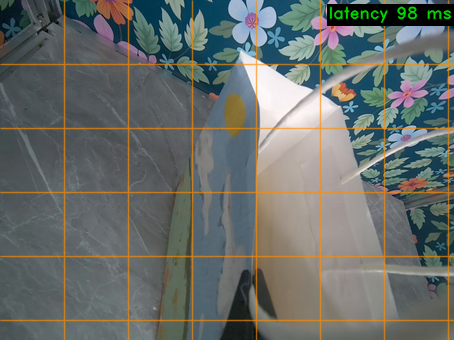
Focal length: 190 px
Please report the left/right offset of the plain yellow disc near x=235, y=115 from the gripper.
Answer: 0.5 inches left
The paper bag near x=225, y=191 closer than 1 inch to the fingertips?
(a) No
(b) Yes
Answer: (a) No
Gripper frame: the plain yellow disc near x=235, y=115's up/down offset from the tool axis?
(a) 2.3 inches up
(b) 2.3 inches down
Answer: (a) 2.3 inches up
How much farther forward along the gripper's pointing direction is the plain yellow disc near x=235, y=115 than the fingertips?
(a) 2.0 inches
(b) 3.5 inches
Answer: (b) 3.5 inches
